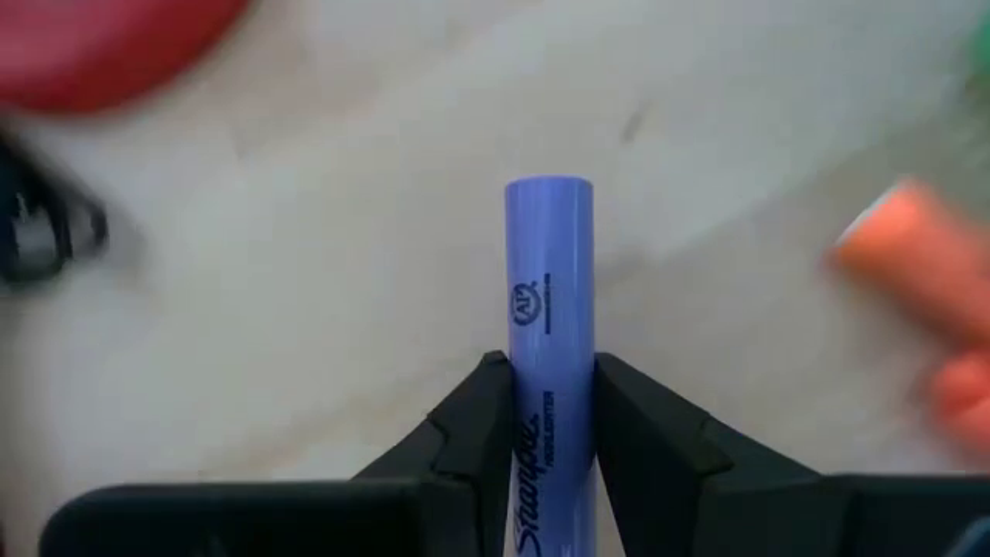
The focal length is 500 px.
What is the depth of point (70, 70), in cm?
17.9
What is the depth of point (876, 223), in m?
0.116
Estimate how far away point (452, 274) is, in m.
0.143
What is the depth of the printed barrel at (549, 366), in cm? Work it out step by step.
Real size ≈ 1.5 cm
Edges: (512, 367), (594, 366)
Size in the image = √((594 - 512)² + (367 - 366)²) = 82 px
Depth = focal length · real size / size in the image = 500 · 1.5 / 82 = 9.1 cm
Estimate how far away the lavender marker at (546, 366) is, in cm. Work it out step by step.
Real size ≈ 1.5 cm
Edges: (512, 367), (592, 366)
Size in the image = √((592 - 512)² + (367 - 366)²) = 80 px
Depth = focal length · real size / size in the image = 500 · 1.5 / 80 = 9.4 cm
